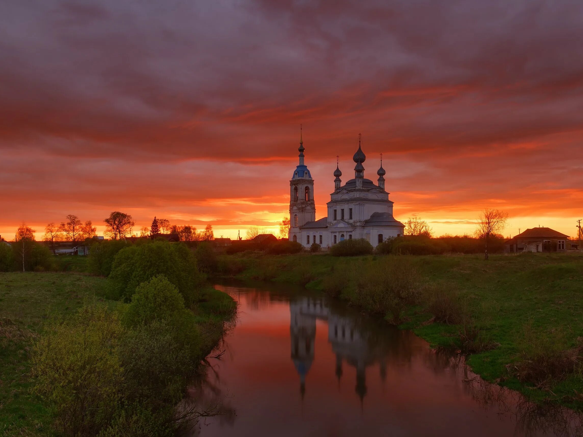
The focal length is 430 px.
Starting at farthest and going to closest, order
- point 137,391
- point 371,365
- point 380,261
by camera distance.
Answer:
point 380,261 > point 371,365 > point 137,391

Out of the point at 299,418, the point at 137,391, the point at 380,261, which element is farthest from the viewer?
the point at 380,261

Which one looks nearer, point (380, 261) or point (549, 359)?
point (549, 359)

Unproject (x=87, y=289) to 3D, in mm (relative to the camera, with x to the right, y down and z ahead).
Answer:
(-18062, 6351, 37421)

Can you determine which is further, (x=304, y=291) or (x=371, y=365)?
(x=304, y=291)

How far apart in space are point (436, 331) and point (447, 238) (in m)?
41.6

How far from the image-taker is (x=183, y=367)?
57.6ft

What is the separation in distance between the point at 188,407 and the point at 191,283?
15.8 meters

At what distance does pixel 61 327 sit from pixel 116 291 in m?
21.4

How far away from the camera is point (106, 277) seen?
50699 millimetres

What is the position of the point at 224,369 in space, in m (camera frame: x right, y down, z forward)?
(-3.71, 8.33, 23.46)

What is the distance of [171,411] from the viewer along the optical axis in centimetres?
1511

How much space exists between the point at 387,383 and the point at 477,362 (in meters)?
5.12

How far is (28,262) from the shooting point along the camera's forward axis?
59856 millimetres

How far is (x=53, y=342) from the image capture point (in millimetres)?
11861

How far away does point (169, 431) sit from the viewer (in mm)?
15319

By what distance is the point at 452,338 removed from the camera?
1075 inches

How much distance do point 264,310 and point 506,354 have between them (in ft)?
76.5

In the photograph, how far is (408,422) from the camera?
1760 cm

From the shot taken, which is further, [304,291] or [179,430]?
[304,291]

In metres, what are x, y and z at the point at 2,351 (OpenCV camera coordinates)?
(-12.26, 5.66, 17.76)

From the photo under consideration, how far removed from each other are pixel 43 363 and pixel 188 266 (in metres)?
24.5

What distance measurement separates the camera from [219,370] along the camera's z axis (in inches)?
917
